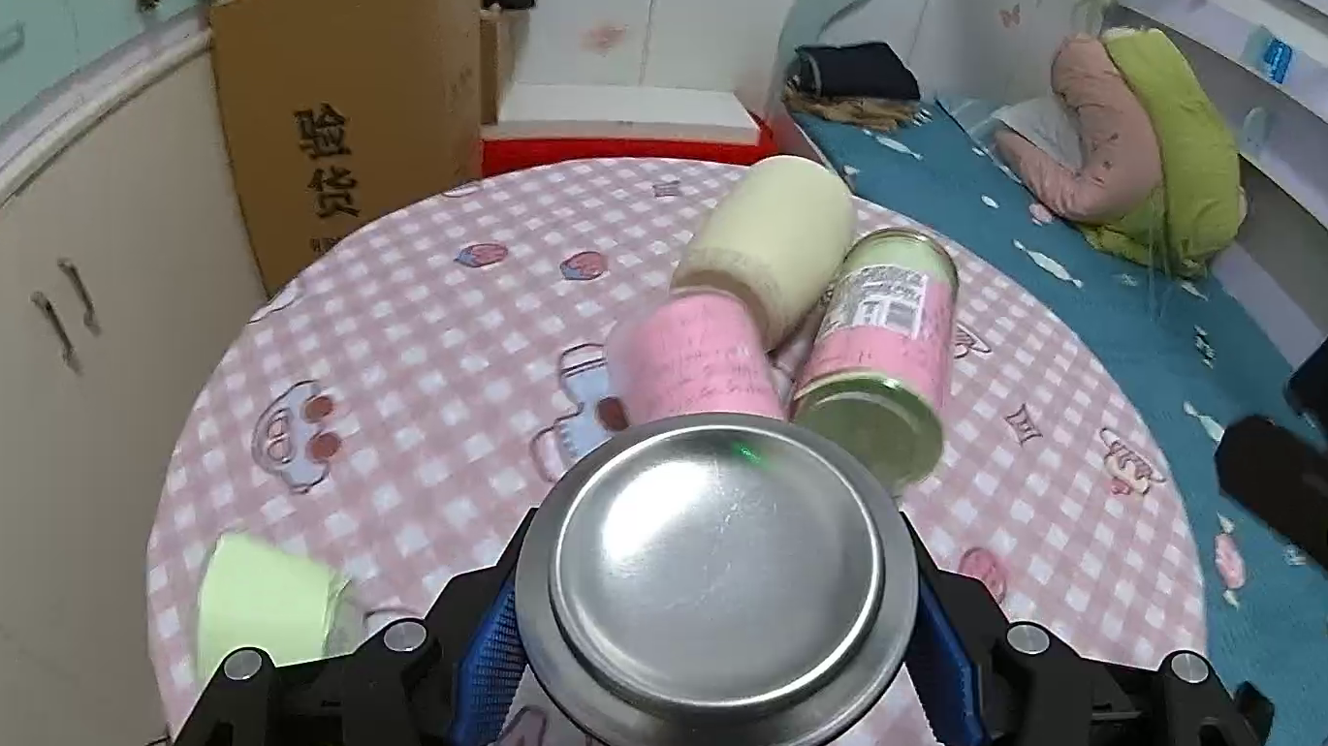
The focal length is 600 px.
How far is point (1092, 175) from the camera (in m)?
1.16
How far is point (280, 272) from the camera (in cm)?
93.9
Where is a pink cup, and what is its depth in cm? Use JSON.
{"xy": [692, 353], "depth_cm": 22.4}
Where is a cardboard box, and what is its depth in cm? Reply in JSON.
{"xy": [347, 73], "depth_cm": 71.9}
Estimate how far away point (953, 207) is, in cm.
116.3
